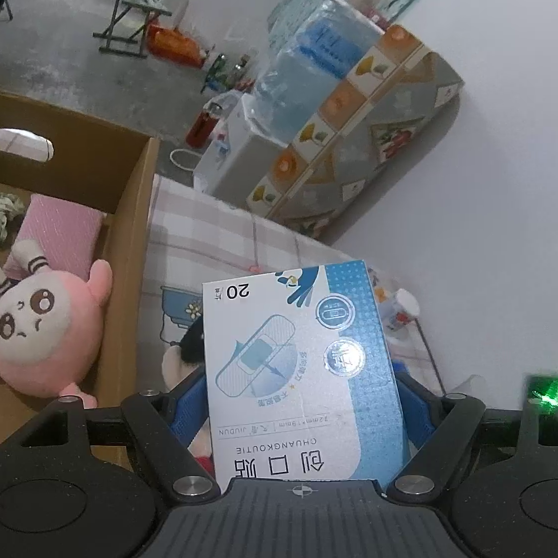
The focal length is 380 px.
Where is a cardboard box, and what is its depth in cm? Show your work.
Position in the image: (304, 400)
Edge pixels: (207, 390), (391, 371)
Size in the image = sqrt((391 - 207)^2 + (390 - 371)^2) = 185 px
True size: about 6.1 cm
Depth = focal length * true size / size in the image = 380 * 6.1 / 185 = 12.5 cm
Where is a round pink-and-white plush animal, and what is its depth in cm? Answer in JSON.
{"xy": [42, 339], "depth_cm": 19.3}
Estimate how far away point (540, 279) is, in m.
0.495
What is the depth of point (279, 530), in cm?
5.1
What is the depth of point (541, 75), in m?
0.535
